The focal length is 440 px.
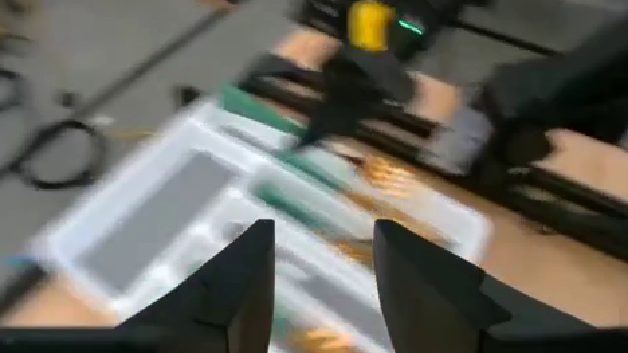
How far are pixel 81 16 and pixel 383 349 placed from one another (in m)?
2.483

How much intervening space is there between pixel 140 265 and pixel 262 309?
1.455ft

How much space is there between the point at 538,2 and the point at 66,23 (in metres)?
2.405

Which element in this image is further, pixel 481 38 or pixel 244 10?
pixel 244 10

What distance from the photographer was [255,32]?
2159mm

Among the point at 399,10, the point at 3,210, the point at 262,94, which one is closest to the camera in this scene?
the point at 399,10

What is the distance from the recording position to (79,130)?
167.1 centimetres

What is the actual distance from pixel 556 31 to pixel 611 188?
5.630 feet

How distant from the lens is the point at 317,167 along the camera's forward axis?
0.533 m

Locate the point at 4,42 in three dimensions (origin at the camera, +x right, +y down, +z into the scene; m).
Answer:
(-1.585, -0.687, 2.106)

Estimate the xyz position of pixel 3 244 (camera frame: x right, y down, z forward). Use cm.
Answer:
(-106.2, 23.5, 142.0)

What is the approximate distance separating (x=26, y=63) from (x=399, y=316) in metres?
2.452

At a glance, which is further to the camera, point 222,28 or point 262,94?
point 222,28

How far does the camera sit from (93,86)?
1.909 meters

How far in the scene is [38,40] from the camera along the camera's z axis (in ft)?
6.956

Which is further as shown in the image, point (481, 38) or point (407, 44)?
point (481, 38)

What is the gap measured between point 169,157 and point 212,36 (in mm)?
1757

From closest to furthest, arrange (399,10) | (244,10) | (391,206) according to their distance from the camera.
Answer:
(399,10)
(391,206)
(244,10)

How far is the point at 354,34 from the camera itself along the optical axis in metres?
0.330

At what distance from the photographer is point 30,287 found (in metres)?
0.458

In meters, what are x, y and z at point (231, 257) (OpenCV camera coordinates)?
(-0.016, 0.015, 0.082)

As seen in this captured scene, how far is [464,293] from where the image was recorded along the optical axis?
7.0 centimetres

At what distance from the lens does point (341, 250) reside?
47.6 centimetres
